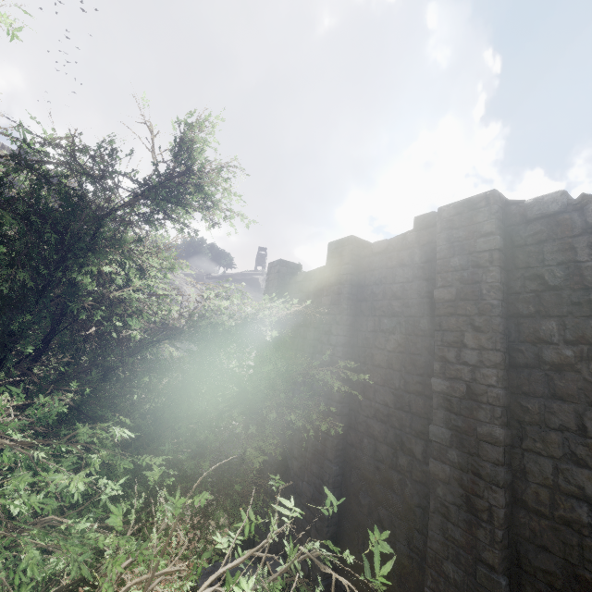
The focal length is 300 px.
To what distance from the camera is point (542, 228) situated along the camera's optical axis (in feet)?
18.6

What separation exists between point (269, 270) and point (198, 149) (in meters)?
11.3

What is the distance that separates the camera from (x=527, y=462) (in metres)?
5.17

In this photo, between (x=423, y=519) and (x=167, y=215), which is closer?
(x=167, y=215)

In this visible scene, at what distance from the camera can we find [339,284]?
9.77m

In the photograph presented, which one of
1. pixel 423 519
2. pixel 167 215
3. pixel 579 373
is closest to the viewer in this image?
pixel 167 215

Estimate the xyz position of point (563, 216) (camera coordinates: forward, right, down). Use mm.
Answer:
(5414, 4898, -1447)

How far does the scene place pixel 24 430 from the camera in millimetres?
2094

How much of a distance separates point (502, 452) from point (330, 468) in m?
4.73

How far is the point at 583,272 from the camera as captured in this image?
504 cm

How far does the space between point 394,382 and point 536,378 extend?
3098 millimetres

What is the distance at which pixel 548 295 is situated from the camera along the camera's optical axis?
17.6ft

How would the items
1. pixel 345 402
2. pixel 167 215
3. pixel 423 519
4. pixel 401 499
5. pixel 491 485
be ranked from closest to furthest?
pixel 167 215
pixel 491 485
pixel 423 519
pixel 401 499
pixel 345 402

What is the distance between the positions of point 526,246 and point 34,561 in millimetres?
7458

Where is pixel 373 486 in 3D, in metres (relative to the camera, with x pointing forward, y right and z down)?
(7.68, 2.00, 4.93)

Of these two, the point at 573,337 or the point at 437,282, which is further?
the point at 437,282

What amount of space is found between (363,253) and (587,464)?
272 inches

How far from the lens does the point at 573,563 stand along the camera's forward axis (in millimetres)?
4496

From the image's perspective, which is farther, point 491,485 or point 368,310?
point 368,310

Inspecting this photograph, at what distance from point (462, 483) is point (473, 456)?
1.88 ft

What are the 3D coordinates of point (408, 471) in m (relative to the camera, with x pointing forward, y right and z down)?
(6.97, 2.65, 4.13)

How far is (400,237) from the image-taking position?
8.52 metres

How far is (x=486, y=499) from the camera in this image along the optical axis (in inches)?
206
